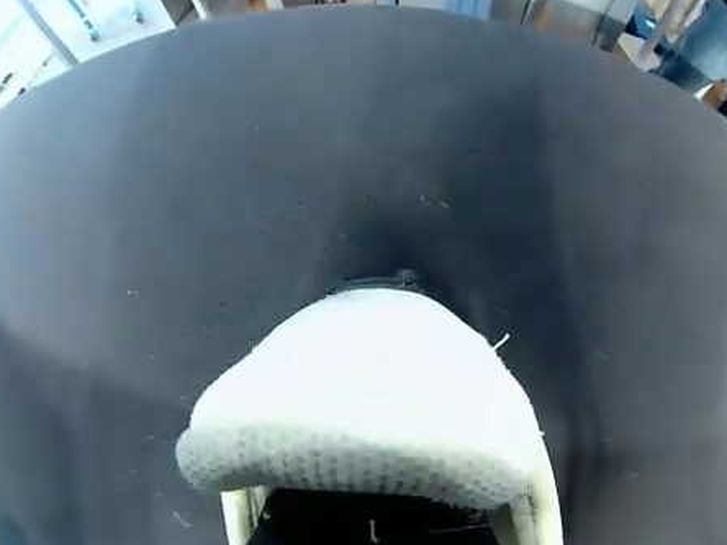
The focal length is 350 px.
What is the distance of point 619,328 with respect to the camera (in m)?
0.14

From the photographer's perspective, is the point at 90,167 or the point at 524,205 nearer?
the point at 524,205

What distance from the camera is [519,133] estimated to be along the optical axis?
171mm

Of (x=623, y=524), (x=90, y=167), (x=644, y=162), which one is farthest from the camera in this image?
(x=90, y=167)

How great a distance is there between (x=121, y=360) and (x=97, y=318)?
34 mm

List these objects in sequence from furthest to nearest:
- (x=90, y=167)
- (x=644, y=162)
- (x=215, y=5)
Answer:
1. (x=215, y=5)
2. (x=90, y=167)
3. (x=644, y=162)

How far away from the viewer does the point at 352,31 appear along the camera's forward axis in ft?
0.66

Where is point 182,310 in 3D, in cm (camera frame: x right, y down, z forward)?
(-9.1, 1.8, 15.7)

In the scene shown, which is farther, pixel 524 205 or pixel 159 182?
pixel 159 182

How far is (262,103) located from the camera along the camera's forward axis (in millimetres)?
189

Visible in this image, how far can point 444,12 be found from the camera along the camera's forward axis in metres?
0.20

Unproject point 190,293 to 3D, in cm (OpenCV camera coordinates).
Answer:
(-8.7, 1.0, 15.9)

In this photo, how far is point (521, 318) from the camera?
0.475 feet

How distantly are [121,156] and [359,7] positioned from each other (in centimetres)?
20.8

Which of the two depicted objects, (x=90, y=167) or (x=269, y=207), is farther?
(x=90, y=167)

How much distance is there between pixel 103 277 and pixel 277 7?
3.579 ft

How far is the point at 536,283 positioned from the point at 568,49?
0.653 ft

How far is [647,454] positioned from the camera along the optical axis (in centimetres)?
11.8

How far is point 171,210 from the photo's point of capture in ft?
0.57

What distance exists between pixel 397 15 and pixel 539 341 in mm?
239

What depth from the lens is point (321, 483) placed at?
5.2 cm

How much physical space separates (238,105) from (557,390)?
0.24 m

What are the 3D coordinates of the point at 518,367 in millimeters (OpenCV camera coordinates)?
(69, 42, 139)
